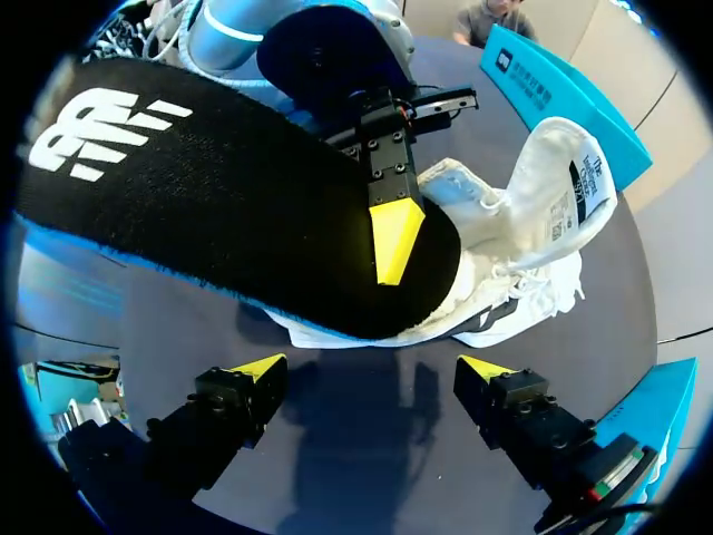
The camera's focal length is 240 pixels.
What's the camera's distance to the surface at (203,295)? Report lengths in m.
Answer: The range from the camera to the surface at (203,295) is 0.191 m.
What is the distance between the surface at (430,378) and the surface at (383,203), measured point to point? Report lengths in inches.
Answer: The segment joining the surface at (430,378) and the surface at (383,203) has a length of 6.0 in.
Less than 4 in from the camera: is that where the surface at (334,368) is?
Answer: nope
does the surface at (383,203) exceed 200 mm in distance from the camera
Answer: nope
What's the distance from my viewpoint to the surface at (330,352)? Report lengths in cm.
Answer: From the viewpoint of this photo, the surface at (330,352) is 18.5 cm away.
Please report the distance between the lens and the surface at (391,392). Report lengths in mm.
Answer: From the lens, the surface at (391,392) is about 177 mm away.
